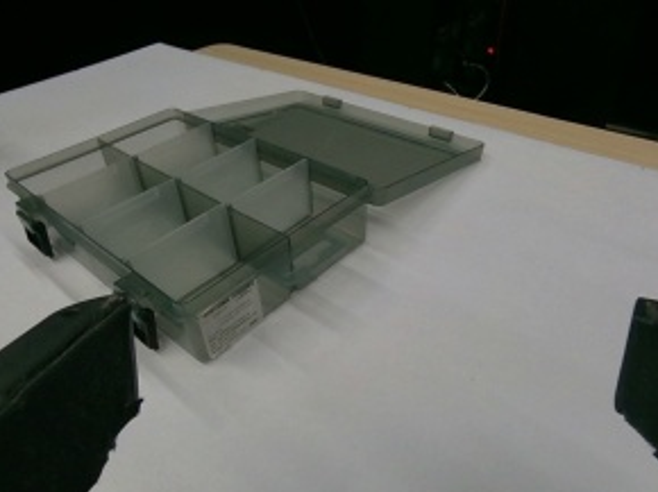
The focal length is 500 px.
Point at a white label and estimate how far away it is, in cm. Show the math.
Location: (234, 314)
Edge pixels: (204, 337), (259, 300)
Apparent size = √((259 − 204)² + (337 − 300)²) = 66 px
True size ≈ 3.3 cm
Depth = focal length × true size ÷ apparent size = 500 × 3.3 ÷ 66 = 25.0 cm
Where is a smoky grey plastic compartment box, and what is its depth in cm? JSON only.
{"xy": [187, 243], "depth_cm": 25.7}
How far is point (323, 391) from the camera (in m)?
0.220
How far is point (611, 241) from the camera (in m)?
0.283
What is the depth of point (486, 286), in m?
0.265
